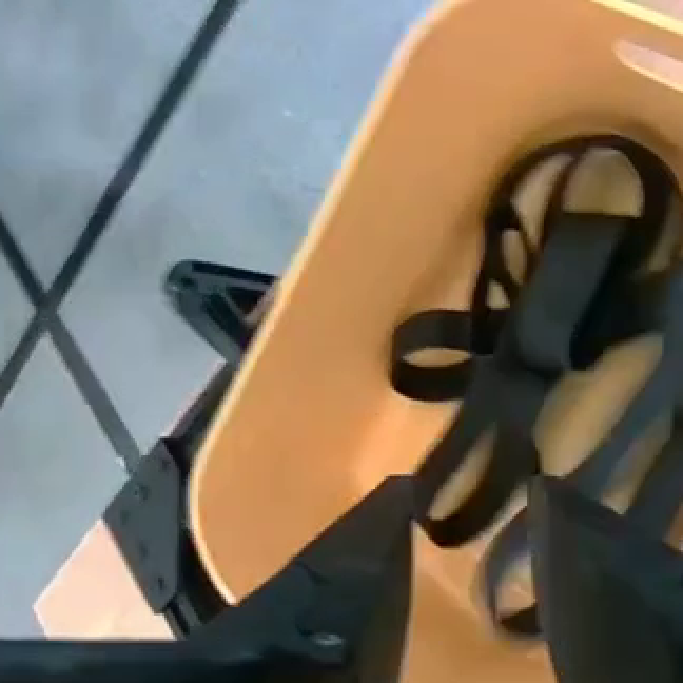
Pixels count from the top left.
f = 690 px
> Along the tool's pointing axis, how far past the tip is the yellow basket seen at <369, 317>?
0.128 m
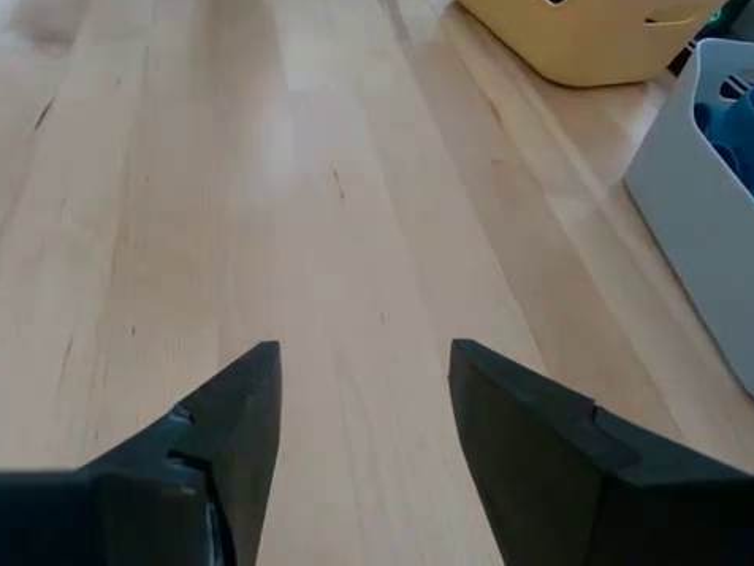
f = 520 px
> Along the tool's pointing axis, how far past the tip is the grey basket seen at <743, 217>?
0.128 m
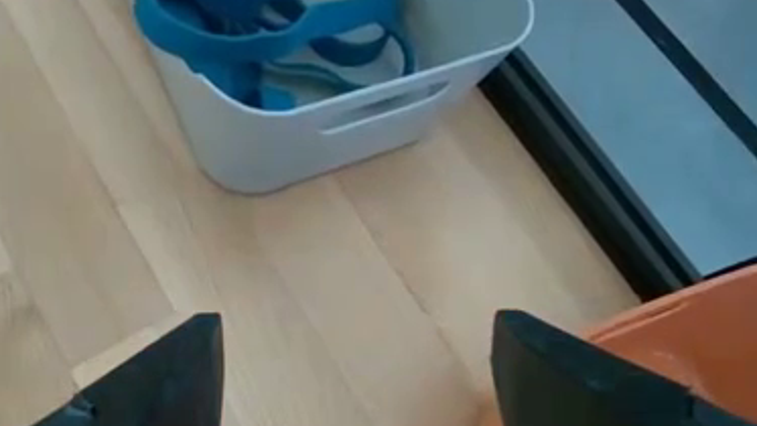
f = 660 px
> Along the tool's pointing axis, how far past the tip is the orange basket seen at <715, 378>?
0.155 m
